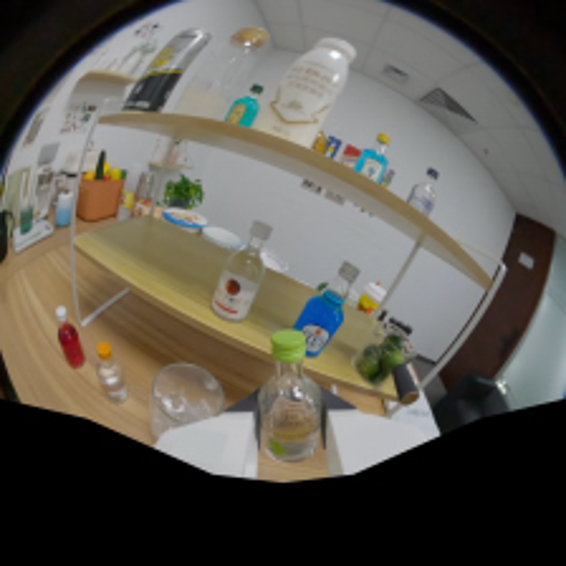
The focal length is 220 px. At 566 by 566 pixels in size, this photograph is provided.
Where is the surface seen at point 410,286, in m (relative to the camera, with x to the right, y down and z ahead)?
(1.321, 0.023, 2.025)

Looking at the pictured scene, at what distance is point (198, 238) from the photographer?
360 millimetres

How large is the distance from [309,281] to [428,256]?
126.9 centimetres

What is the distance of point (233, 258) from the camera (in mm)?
195

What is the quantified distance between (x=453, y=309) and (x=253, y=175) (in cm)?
265.5

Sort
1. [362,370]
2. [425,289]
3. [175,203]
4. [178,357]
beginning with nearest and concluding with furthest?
[362,370] < [178,357] < [175,203] < [425,289]

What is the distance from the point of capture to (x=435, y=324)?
2.160m

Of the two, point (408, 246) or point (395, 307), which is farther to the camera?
point (395, 307)

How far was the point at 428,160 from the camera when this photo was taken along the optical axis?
1.514 meters

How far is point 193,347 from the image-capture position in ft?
1.160

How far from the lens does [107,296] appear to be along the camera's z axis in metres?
0.335

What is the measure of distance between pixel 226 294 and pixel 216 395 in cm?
9.3

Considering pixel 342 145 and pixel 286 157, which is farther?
pixel 342 145

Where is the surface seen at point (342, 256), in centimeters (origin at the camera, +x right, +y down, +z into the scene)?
(55.0, -26.2, 199.5)

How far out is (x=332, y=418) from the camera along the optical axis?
0.298ft

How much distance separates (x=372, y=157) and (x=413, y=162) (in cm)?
199.7

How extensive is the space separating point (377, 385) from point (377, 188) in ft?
0.654

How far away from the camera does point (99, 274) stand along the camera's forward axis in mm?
369

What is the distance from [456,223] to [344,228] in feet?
4.163

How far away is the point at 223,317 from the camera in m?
0.209

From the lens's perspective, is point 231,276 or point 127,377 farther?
point 127,377

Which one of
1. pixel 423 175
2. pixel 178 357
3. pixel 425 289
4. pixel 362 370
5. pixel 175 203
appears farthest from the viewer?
pixel 425 289

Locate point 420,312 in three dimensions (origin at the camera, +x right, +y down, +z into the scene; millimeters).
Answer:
(1542, 309, 2122)
